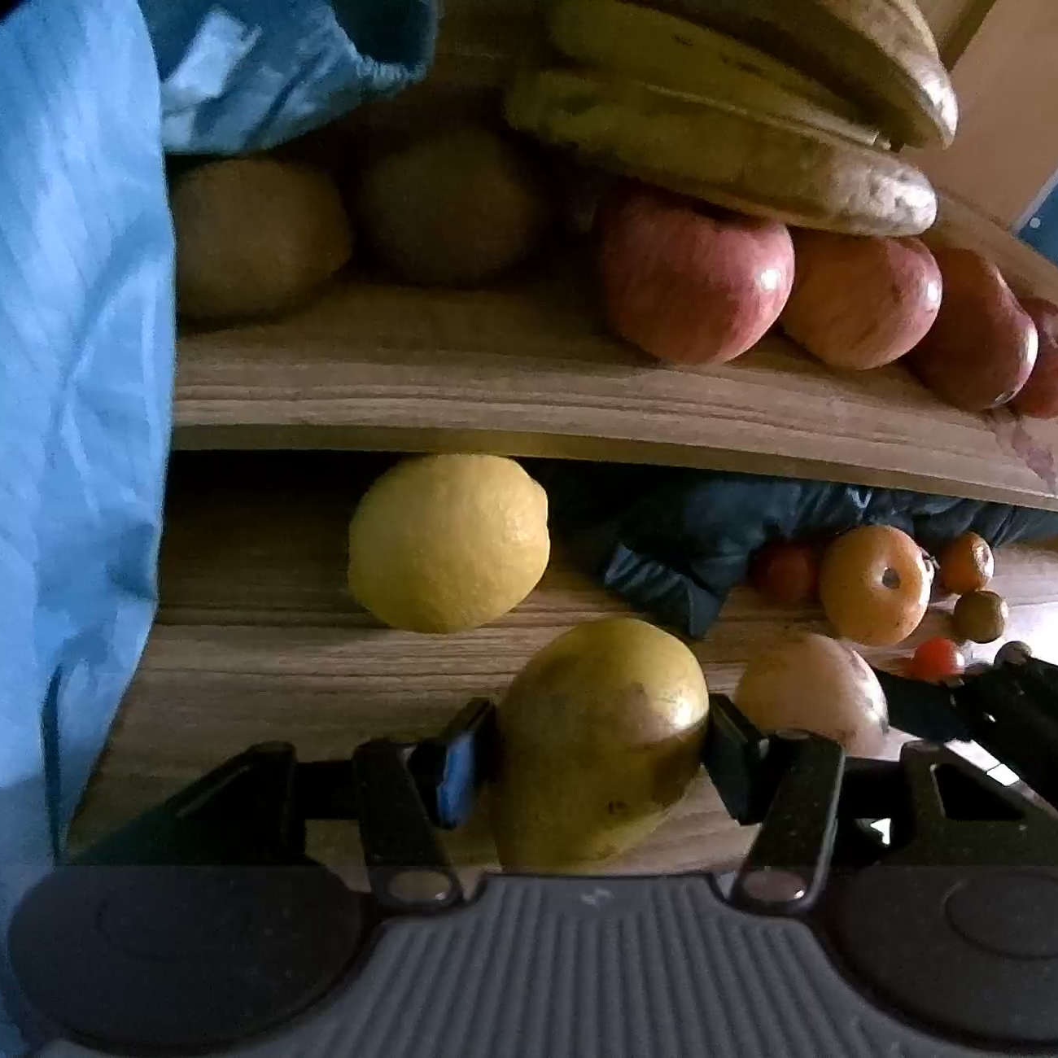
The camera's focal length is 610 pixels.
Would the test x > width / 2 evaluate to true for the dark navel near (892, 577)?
yes
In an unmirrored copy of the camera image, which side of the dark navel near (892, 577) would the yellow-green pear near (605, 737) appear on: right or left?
left
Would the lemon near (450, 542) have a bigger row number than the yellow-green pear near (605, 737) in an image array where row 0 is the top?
no
